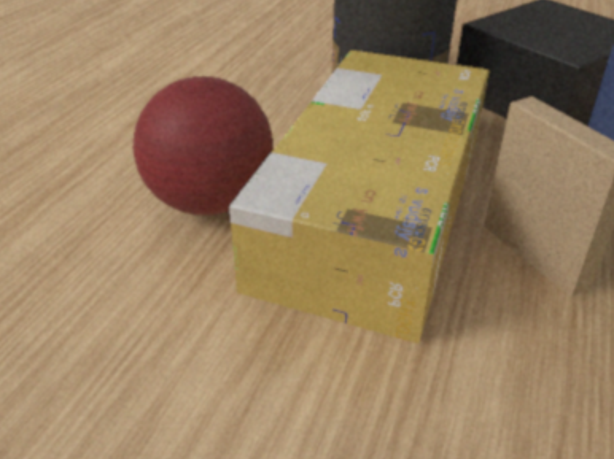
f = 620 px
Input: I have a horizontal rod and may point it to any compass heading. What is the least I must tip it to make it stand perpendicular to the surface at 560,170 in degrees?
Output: 0
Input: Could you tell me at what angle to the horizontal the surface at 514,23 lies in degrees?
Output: 0
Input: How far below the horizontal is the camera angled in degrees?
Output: 39
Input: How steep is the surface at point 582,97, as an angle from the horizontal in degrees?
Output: 90
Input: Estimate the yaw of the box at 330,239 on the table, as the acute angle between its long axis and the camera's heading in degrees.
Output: 20
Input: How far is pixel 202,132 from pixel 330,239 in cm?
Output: 7.8
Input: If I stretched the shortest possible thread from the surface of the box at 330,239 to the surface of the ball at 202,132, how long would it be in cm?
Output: 0.8
